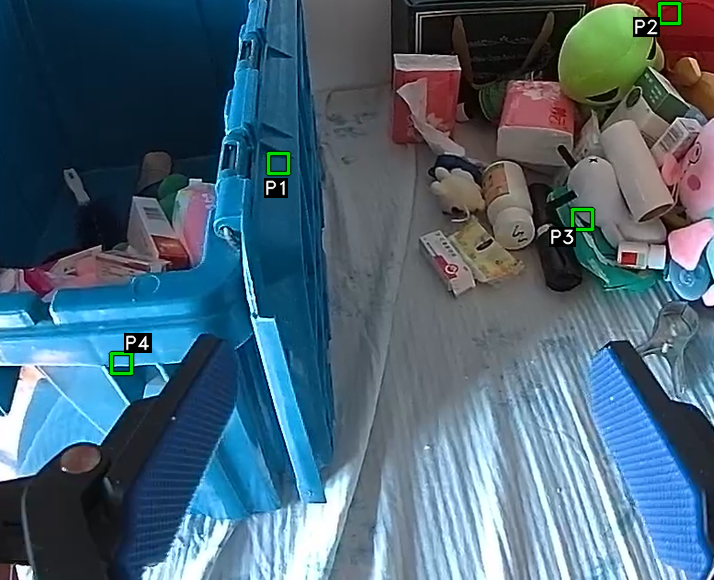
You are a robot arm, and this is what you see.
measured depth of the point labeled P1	24.0 cm
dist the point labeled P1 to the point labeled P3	40.1 cm
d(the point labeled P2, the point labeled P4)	82.6 cm
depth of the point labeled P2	65.8 cm
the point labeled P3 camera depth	54.2 cm
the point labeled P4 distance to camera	20.2 cm
